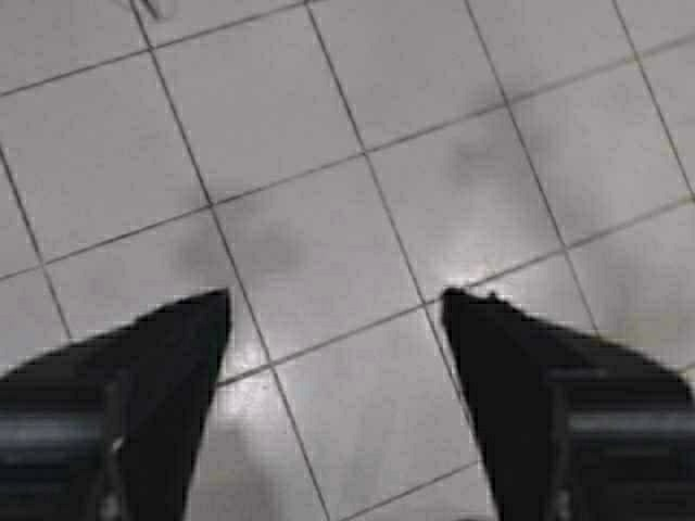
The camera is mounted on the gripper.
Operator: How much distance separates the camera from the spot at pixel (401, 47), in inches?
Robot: 50.7 in.
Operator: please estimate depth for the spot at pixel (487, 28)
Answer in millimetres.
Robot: Somewhere near 1314 mm.
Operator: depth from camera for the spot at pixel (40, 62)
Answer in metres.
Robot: Its depth is about 1.189 m.
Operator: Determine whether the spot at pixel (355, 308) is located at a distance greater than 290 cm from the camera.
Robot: No.
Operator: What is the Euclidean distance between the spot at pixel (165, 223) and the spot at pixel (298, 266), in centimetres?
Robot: Estimated: 23.1 cm.
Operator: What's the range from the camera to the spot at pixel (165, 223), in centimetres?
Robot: 119.7 cm.
